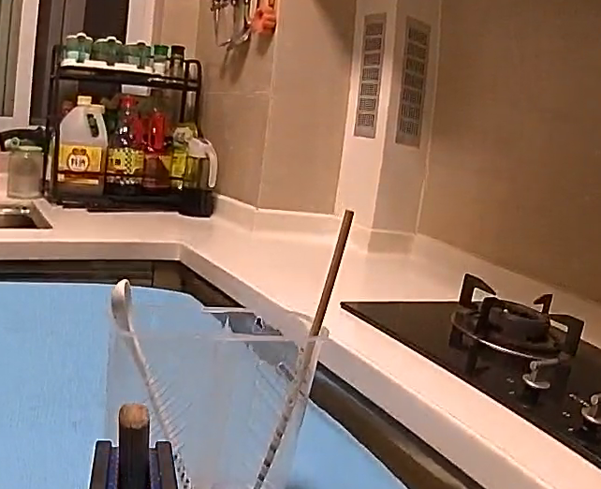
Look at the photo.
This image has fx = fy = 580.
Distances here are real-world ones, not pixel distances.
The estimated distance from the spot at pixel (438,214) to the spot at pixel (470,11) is 0.5 m.
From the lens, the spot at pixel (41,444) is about 0.4 m away.
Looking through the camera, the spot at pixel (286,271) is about 1.0 m away.
